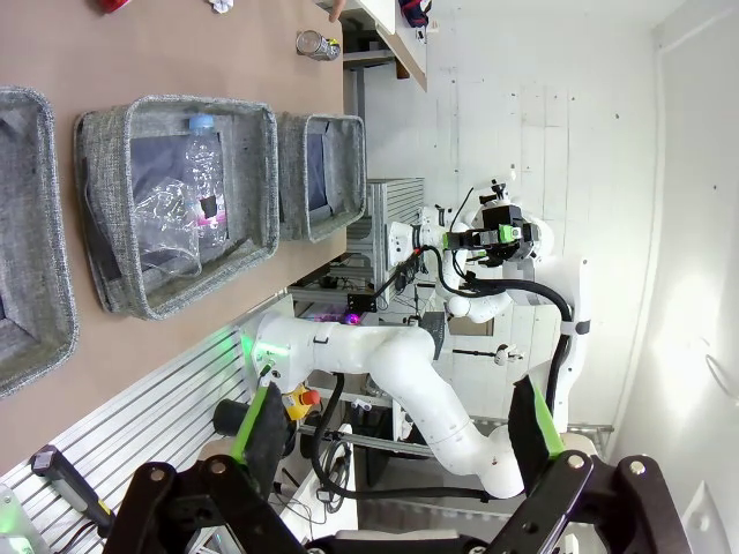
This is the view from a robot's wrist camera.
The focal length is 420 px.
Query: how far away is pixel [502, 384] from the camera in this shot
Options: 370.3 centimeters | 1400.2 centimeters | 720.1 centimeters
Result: 370.3 centimeters
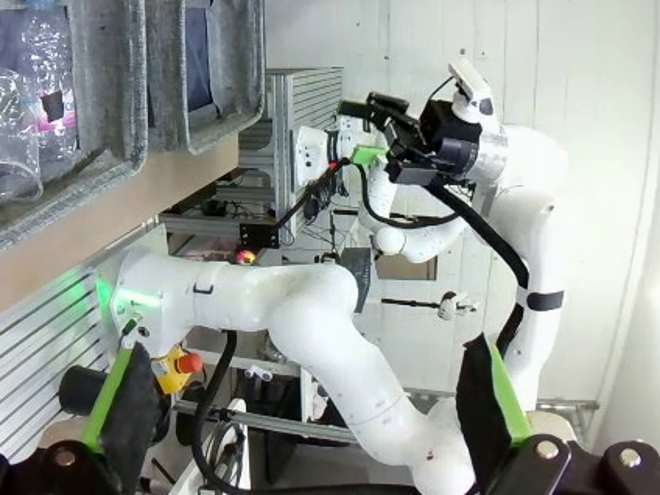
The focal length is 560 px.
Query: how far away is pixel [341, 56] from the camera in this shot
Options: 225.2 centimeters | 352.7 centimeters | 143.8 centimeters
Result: 352.7 centimeters
